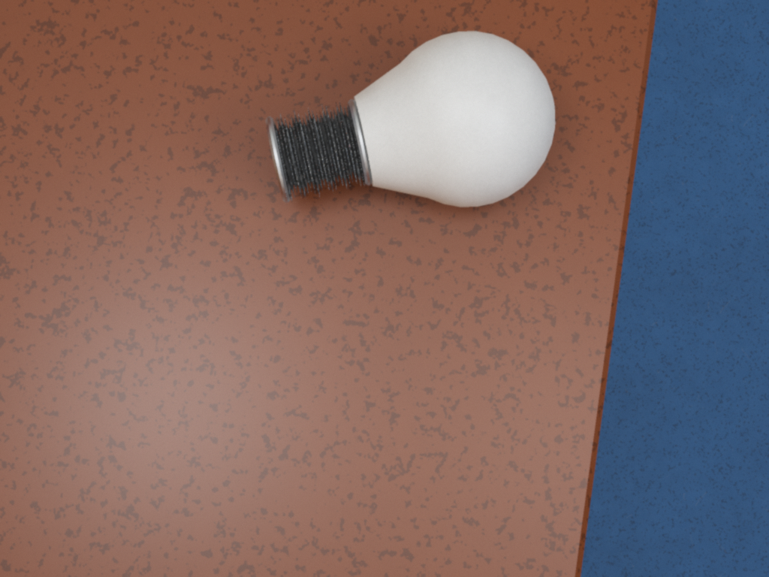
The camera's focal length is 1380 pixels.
The surface at (698, 376) vs the bulb at (430, 127): is the first one farther from the camera? Reply YES or NO. Answer: YES
Give the depth of the surface at (457, 171) relative to the camera. Answer in a sentence. Answer: The surface at (457, 171) is at a depth of 377 millimetres.
Compute the norm of the vector from the surface at (153, 357) to the bulb at (430, 127). Answer in a sentence. Answer: A straight line from the surface at (153, 357) to the bulb at (430, 127) would be 111 millimetres long.
